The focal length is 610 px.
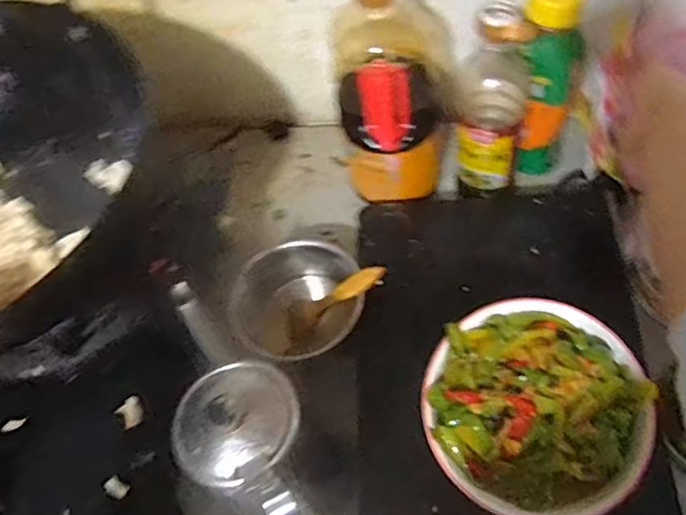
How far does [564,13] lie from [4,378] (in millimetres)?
616

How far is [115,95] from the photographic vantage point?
604 mm

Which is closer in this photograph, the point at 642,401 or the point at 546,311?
the point at 642,401

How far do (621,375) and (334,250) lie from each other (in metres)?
0.30

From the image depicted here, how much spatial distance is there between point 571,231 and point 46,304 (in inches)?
20.86

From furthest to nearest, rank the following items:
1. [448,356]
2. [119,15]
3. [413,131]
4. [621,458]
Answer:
[119,15] > [413,131] > [448,356] > [621,458]

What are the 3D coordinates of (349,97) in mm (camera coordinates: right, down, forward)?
(9, -160, 613)

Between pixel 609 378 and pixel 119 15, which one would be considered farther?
pixel 119 15

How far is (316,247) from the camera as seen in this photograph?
64.0 centimetres

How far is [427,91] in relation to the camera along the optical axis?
25.80 inches

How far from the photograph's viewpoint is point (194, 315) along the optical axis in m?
0.48

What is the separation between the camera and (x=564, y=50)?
0.59 meters

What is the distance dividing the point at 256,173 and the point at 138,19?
21.5 cm

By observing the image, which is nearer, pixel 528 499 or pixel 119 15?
pixel 528 499

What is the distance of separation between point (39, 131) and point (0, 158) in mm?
43

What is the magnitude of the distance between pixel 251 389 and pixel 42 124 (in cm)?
36.5

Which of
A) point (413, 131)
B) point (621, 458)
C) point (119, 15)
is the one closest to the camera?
point (621, 458)

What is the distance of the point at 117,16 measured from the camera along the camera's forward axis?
71.1cm

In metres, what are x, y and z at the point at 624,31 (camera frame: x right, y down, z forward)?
(0.246, -0.198, 0.505)

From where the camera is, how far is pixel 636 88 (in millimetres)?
517

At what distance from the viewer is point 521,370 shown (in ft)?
1.69

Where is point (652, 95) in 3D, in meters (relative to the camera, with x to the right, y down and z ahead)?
(0.272, -0.142, 0.506)

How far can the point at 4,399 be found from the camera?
574mm
